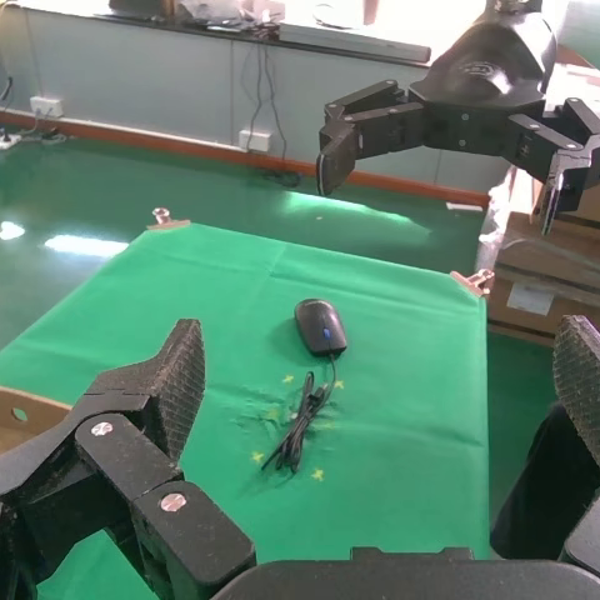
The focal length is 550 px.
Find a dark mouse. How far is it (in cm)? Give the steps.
Location: (320, 328)
Endpoints: (300, 336), (341, 320)
Apparent size = sqrt((341 - 300)^2 + (336 - 320)^2) = 44 px
Actual size: about 6.0 cm
Distance from the camera = focal length * actual size / apparent size = 550 * 6.0 / 44 = 75.0 cm
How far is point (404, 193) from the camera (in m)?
3.284
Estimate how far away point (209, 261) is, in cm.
89.7
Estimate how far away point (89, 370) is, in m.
0.663
